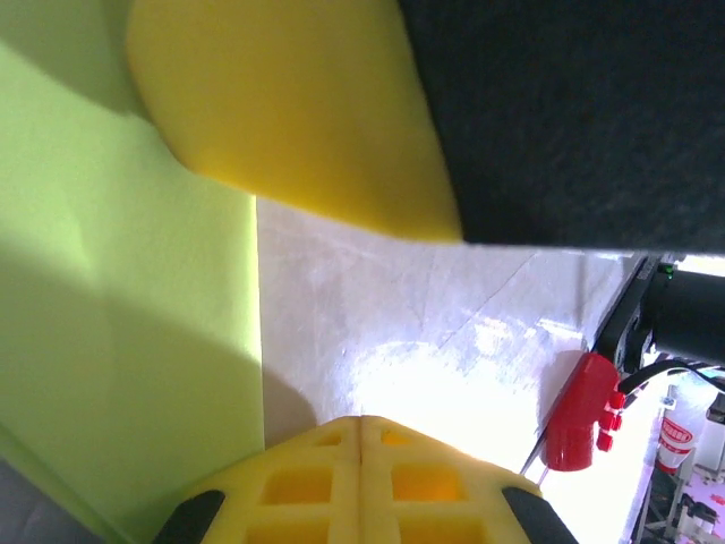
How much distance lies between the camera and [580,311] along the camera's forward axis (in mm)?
224

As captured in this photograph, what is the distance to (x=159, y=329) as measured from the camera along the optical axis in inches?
2.41

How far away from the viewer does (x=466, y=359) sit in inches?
5.31

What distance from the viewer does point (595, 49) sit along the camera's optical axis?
0.028 meters

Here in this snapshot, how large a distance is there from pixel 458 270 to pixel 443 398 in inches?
1.50

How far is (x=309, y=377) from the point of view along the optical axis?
8.5 cm

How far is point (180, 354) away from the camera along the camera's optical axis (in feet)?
0.211

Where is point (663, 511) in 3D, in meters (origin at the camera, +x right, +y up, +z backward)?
(2.324, -1.802, -3.331)

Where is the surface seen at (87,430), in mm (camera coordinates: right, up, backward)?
(-35, -20, -57)

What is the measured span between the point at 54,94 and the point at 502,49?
46mm

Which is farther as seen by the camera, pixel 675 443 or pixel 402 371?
pixel 675 443

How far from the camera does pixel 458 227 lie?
0.036 m

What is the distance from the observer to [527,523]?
0.183 ft

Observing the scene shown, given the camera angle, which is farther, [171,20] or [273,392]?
[273,392]

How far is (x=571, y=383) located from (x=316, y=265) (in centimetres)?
20.7

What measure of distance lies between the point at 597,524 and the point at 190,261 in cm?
50.0

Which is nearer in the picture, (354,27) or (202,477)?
(354,27)

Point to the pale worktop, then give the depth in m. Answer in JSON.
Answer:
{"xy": [453, 341], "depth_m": 0.127}
